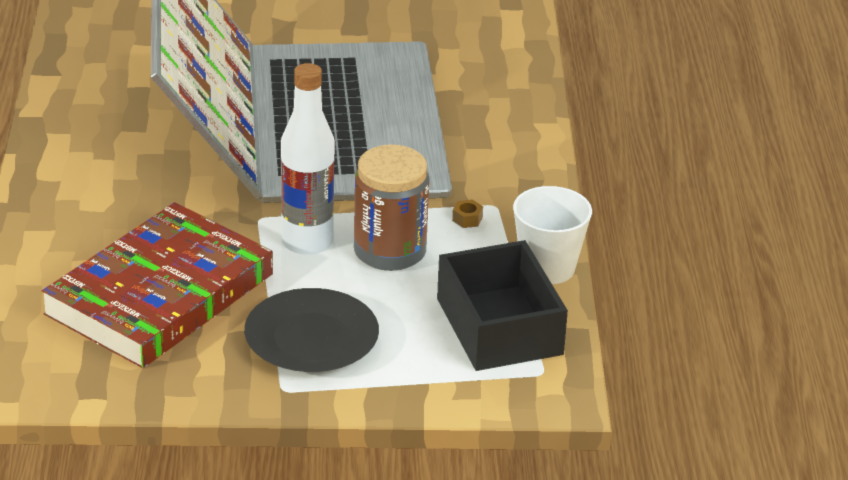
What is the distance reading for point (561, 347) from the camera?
8.082 ft

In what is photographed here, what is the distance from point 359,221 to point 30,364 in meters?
0.405

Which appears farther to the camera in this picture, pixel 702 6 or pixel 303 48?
pixel 702 6

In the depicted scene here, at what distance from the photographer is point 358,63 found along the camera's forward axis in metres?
2.919

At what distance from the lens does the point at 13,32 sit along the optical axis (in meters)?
4.123

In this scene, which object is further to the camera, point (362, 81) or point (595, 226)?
point (595, 226)

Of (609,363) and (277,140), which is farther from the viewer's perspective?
(609,363)

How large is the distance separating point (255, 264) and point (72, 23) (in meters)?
0.628

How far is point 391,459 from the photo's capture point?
3222 millimetres

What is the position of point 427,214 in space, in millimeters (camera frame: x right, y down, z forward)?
(4, -29, 2571)

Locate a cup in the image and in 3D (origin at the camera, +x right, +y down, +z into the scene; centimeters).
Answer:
[553,228], at (14.9, -1.3, 260.5)

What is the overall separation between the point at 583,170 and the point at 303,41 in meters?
0.957

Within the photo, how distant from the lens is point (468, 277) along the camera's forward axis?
253.1 centimetres

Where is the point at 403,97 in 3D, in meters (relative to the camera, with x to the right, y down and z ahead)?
(-0.026, -0.180, 2.857)

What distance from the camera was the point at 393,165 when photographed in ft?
8.315

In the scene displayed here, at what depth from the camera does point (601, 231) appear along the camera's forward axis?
368.5 centimetres

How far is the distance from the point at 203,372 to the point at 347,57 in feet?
2.115

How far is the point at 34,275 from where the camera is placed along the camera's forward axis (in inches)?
100.59

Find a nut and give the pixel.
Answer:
[467, 213]
